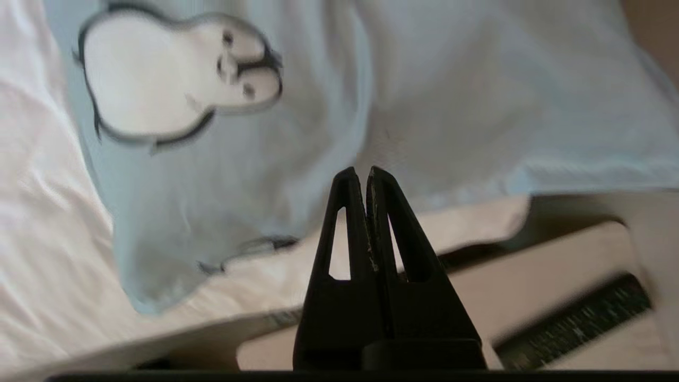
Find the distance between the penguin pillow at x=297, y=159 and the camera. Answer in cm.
approximately 18.4 centimetres
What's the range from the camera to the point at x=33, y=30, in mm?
approximately 291 millimetres
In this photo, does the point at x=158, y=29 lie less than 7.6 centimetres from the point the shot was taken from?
no
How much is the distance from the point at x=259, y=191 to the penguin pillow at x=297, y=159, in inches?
approximately 1.2 inches
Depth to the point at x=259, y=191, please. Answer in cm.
approximately 19.5 centimetres
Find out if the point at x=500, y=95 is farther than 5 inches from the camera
yes
